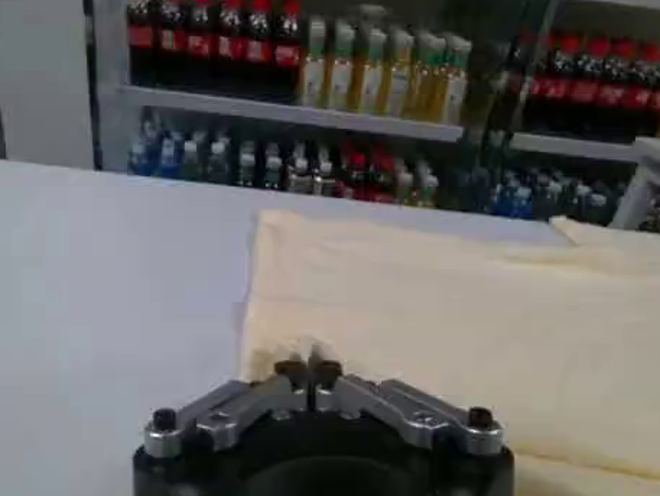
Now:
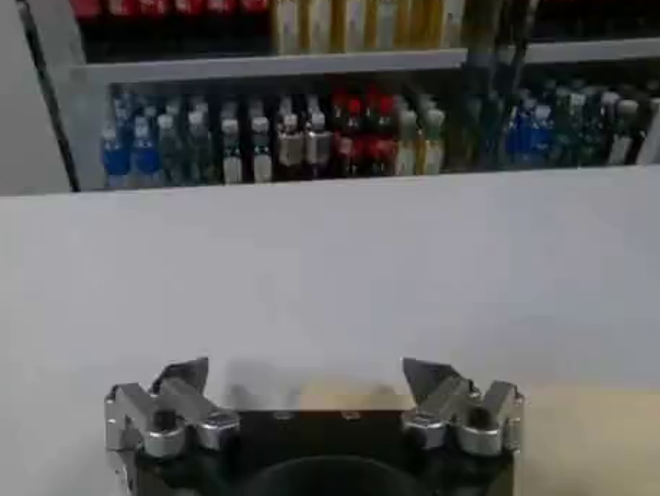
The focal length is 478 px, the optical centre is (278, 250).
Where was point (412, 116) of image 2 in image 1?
[409, 178]
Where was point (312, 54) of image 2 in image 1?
[330, 110]
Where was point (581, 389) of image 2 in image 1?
[497, 345]
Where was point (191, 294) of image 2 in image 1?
[228, 253]
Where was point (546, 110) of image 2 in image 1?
[527, 191]
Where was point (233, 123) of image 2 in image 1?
[250, 158]
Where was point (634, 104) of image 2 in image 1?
[603, 199]
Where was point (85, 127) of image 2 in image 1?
[118, 140]
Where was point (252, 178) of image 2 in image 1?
hidden
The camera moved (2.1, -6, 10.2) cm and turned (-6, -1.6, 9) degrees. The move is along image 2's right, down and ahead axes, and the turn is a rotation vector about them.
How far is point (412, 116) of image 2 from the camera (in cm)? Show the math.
In image 1: (409, 178)
Lens distortion: small
With the camera's turn undone = (409, 178) rotated by (6, 1.6, -9) degrees = (409, 104)
Shift in y = 104 - 116 = -12 px
Pixels from centre = 104 - 250 = -146 px
Depth = (focal length * move down - pixels from centre * move ahead) / shift = (478 * (-6) - (-146) * 10.2) / (-12) = (-2868 - (-1489.2)) / (-12) = -1378.8 / (-12) = 114.9 cm
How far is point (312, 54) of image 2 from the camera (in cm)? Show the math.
In image 1: (330, 110)
Lens distortion: small
With the camera's turn undone = (330, 110) rotated by (6, 1.6, -9) degrees = (318, 46)
Shift in y = 46 - 54 = -8 px, too small to triangulate
Depth by eye ≈ 107.4 cm
